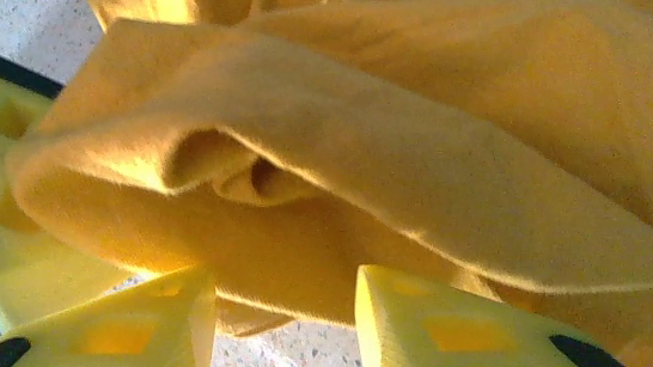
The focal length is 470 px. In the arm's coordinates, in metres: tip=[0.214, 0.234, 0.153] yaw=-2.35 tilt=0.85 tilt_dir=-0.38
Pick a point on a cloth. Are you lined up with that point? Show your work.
Cloth: at (378, 49)
Going straight down, the gripper lands at: (291, 287)
Gap right in the image ≈ 0.017 m
Gap up in the image ≈ 0.058 m
Image right, in the arm's axes = (cos(yaw), sin(yaw)) = (cos(-2.35), sin(-2.35)) = (-0.703, -0.711)
Image up, in the arm's axes = (-sin(yaw), cos(yaw)) = (0.711, -0.703)
Move = gap right × image right + gap up × image up = 0.017 × (-0.703, -0.711) + 0.058 × (0.711, -0.703) = (0.029, -0.053) m
Goal = tip + move = (0.214, 0.234) + (0.029, -0.053) = (0.243, 0.181) m
Length of the move = √(0.029² + (-0.053)²) = 0.060 m
Lined up (within 0.02 m)? 0.060 ≥ 0.02, so no
